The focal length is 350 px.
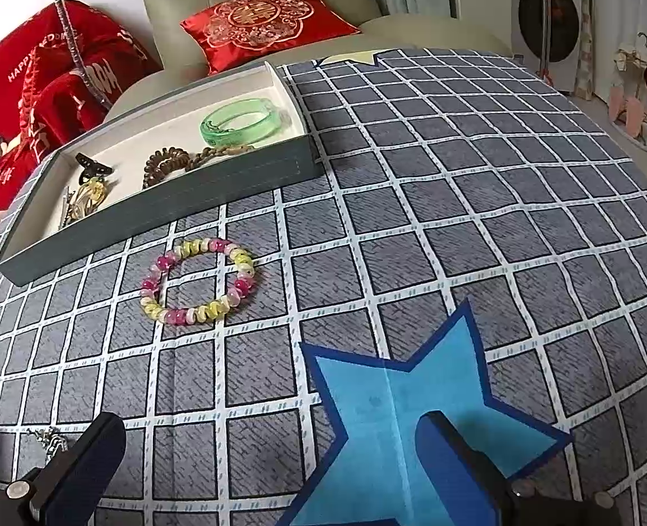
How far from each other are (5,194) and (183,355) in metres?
1.13

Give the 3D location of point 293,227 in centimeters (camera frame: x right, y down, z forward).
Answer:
(-1.8, -2.2, 20.9)

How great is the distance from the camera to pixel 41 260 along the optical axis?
21.5 centimetres

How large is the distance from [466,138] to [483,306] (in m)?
0.16

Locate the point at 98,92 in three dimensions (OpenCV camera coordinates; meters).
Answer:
(-0.571, -0.494, 0.704)

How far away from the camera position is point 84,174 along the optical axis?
290 mm

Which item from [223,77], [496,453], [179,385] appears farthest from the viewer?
[223,77]

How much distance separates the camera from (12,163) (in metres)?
0.77

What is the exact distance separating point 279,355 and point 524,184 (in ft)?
0.67

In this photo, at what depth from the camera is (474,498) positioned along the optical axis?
0.07 metres

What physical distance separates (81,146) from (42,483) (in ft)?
1.40

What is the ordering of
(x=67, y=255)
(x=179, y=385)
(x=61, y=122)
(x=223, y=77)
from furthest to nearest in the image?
(x=61, y=122), (x=223, y=77), (x=67, y=255), (x=179, y=385)

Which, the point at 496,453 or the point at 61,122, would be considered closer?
the point at 496,453

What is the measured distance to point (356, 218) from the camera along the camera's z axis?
8.13 inches

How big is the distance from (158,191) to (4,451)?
215mm

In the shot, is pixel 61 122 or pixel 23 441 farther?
pixel 61 122

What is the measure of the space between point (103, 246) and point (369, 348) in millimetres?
212

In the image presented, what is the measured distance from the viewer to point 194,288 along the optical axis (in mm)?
189

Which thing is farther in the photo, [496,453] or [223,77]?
[223,77]

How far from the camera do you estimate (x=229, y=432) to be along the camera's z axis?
13.5 centimetres

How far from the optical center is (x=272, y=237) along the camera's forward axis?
206mm

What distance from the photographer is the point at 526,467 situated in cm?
10.9

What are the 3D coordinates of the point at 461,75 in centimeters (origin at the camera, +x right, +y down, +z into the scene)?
(17.0, -22.6, 34.4)
